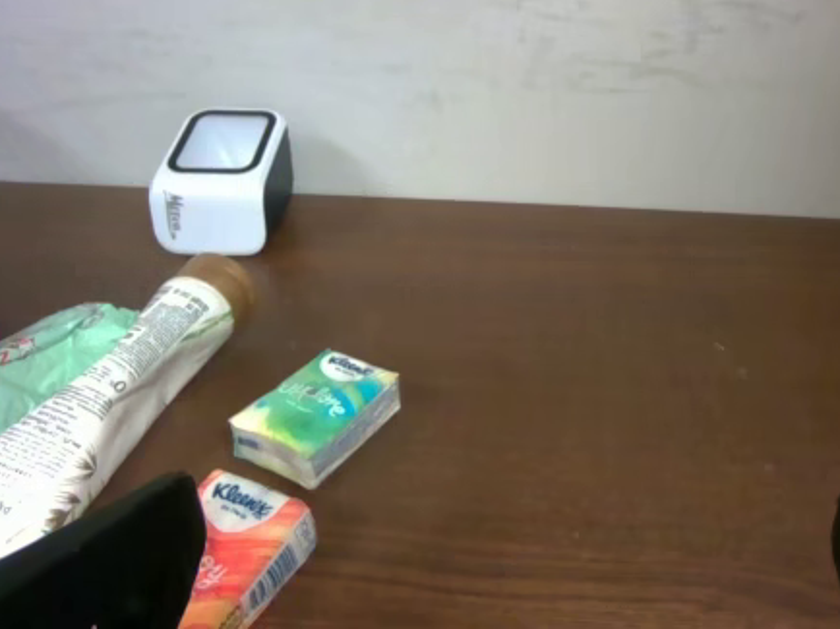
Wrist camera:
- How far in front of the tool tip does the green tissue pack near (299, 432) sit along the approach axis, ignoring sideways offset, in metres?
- Approx. 0.17 metres
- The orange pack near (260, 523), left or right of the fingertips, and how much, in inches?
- Left by 4 inches
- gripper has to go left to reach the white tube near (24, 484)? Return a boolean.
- True
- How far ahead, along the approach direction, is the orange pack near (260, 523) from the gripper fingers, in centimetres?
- Approx. 12 centimetres
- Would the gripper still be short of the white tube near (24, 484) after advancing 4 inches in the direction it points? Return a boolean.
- True
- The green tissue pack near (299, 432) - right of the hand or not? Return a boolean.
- False
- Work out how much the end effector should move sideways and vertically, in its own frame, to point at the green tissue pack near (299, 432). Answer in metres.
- Left by 0.10 metres, down by 0.12 metres
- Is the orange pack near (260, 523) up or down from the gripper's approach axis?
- Down
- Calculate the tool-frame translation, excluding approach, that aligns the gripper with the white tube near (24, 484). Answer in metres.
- Left by 0.21 metres, down by 0.12 metres
